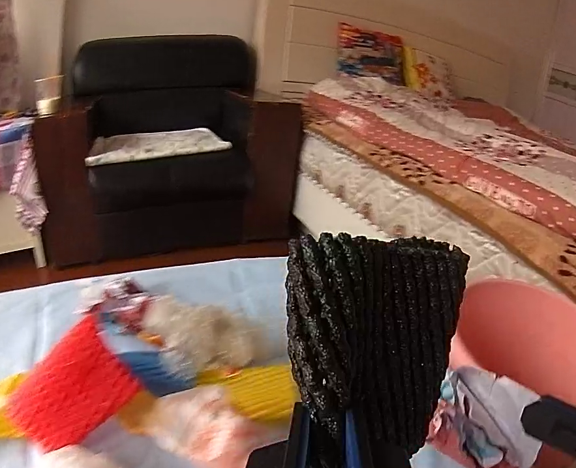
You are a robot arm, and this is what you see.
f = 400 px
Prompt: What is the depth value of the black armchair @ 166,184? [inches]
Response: 50.1 inches

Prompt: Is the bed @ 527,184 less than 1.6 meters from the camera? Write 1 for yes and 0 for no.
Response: 1

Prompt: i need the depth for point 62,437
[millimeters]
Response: 209 millimeters

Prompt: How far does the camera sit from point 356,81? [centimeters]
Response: 165.3 centimeters

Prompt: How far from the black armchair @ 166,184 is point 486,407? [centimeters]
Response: 123.6 centimeters

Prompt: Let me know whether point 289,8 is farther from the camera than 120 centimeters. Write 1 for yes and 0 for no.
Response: 1

